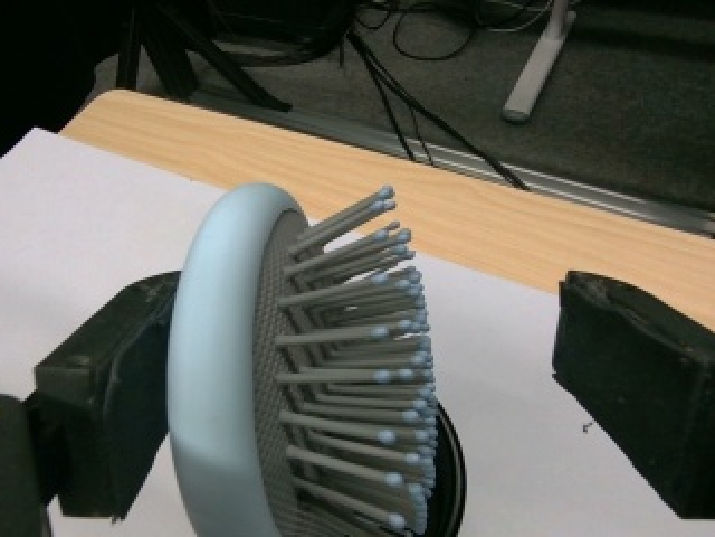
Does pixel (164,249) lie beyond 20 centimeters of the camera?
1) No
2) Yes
2
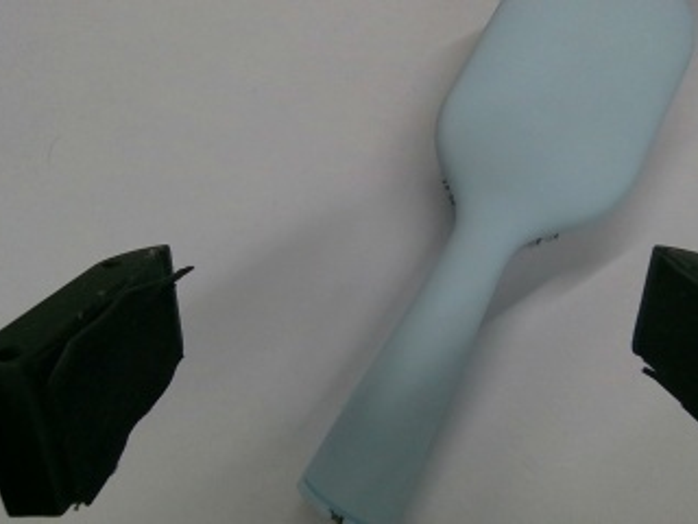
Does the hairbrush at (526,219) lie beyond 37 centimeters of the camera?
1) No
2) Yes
1
